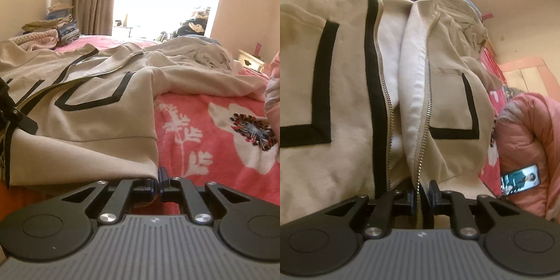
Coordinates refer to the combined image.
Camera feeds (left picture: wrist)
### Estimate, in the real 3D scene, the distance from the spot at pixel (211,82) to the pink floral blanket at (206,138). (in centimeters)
17.9 cm

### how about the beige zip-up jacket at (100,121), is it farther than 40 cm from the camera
Nope

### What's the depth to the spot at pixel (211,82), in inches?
12.4 in

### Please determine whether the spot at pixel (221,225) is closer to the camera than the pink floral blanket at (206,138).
Yep

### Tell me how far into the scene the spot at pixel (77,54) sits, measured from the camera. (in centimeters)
43.5 cm

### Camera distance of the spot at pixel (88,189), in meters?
0.084 m

